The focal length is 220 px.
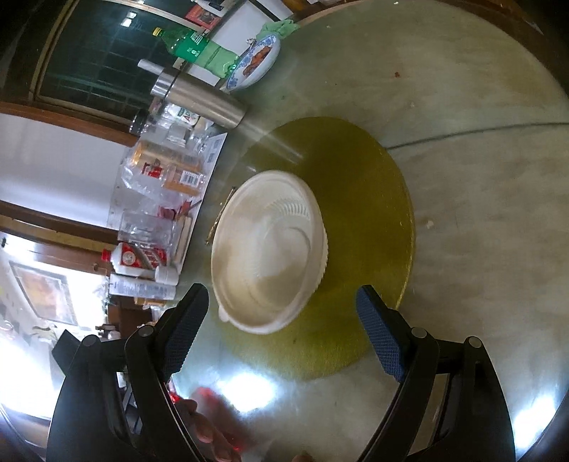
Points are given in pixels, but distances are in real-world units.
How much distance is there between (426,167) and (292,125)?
0.605 feet

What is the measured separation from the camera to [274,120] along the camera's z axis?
0.32 metres

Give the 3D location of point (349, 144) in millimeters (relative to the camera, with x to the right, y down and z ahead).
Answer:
(70, -90, 204)

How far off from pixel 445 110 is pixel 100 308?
69.01 inches

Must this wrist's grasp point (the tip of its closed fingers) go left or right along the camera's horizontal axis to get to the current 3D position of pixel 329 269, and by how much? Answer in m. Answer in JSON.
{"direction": "right", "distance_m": 0.043}

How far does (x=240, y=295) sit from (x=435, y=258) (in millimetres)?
188

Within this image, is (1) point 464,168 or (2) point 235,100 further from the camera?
(2) point 235,100

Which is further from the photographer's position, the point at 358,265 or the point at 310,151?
the point at 310,151

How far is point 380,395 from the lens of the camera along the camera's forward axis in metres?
0.15

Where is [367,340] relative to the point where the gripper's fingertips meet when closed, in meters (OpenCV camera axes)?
(0.070, 0.053, 0.026)

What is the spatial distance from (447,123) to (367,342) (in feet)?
0.70

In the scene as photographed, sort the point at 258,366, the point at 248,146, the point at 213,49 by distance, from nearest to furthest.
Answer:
the point at 258,366
the point at 248,146
the point at 213,49

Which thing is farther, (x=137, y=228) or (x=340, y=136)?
(x=137, y=228)

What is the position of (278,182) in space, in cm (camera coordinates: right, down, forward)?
(-0.3, -4.5, 19.5)

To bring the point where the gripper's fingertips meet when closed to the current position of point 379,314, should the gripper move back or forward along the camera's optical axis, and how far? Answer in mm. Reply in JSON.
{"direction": "back", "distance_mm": 46}

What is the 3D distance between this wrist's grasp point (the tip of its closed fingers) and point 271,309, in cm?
8.2

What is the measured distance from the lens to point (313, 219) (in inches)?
5.87

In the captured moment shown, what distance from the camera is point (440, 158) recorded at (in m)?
0.15

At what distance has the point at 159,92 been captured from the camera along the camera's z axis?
0.942ft

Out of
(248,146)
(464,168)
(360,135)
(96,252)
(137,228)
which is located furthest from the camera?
(96,252)

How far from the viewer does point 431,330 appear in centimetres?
13.4

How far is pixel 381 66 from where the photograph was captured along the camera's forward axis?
0.664 feet

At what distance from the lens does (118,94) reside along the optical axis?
0.99 metres

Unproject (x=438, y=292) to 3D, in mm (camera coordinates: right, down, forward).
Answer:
(126, 49, 138)

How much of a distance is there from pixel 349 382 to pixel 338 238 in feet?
0.48

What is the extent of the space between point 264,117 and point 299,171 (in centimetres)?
17.2

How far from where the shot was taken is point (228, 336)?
0.28 metres
